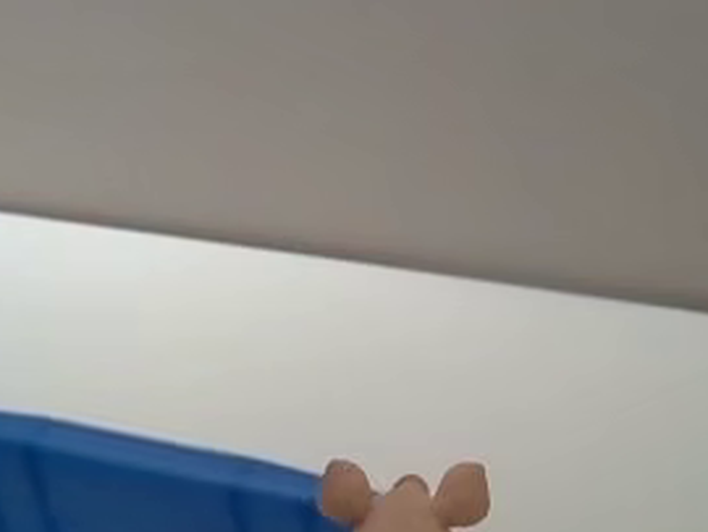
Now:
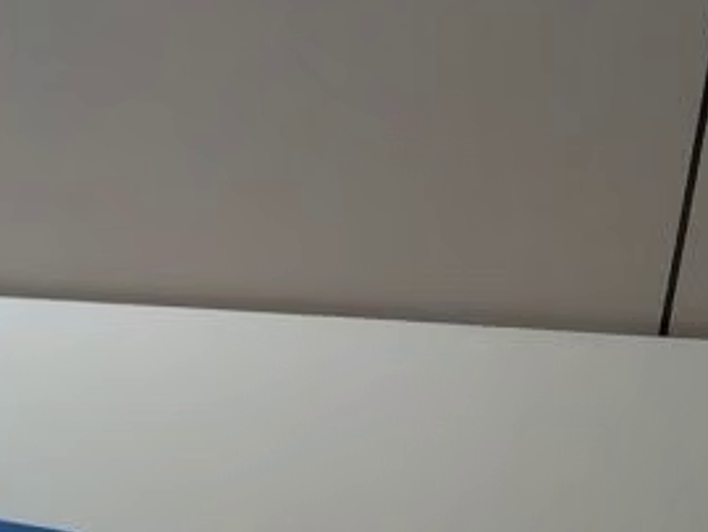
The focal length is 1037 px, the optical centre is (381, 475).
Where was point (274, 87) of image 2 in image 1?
[563, 59]
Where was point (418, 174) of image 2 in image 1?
[699, 157]
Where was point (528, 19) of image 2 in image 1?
out of view
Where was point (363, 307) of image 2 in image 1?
[617, 289]
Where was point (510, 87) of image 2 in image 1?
out of view
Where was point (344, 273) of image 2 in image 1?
[604, 253]
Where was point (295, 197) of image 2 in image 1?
[565, 172]
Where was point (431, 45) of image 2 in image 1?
out of view
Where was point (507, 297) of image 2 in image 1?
out of view
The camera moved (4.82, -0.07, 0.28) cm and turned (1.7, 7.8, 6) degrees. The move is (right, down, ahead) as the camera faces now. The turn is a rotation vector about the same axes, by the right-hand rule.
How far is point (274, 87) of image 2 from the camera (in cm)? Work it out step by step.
Same point in image 1: (563, 59)
Lens distortion: small
With the camera's turn undone = (563, 59) rotated by (-1.7, -7.8, -6) degrees = (377, 90)
Parallax in x = 377 - 274 = 103 px
Pixels from centre = 377 - 381 = -4 px
Depth = (focal length * move right - pixels from centre * move ahead) / parallax = (1037 * 4.82 - (-4) * 0.28) / 103 = (4998.34 - (-1.12)) / 103 = 4999.46 / 103 = 48.5 cm
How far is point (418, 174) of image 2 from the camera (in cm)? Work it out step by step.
Same point in image 1: (699, 157)
Lens distortion: small
With the camera's turn undone = (699, 157) rotated by (-1.7, -7.8, -6) degrees = (516, 176)
Parallax in x = 516 - 418 = 98 px
Pixels from centre = 516 - 381 = 135 px
Depth = (focal length * move right - pixels from centre * move ahead) / parallax = (1037 * 4.82 - 135 * 0.28) / 98 = (4998.34 - 37.8) / 98 = 4960.54 / 98 = 50.6 cm
